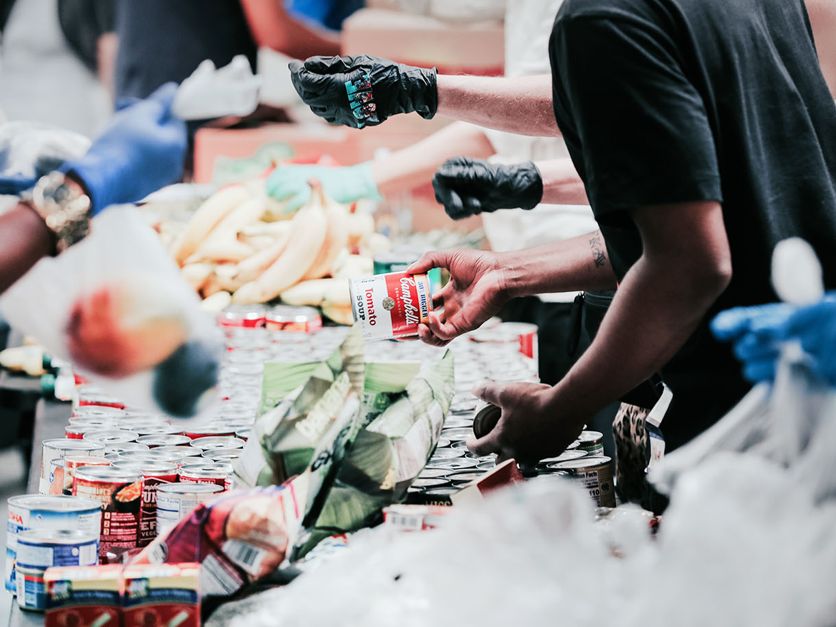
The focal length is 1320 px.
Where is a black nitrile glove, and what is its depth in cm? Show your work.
Location: (364, 89)
Opposite edges: (293, 83), (437, 94)
Size in pixels = sqrt((437 - 293)**2 + (94 - 83)**2) = 144 px
Actual size ~ 20.0 cm
Distance = focal length * actual size / size in pixels = 1320 * 20.0 / 144 = 183.3 cm
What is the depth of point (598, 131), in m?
1.360
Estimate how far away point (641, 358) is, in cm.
142.9
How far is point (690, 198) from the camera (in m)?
1.331
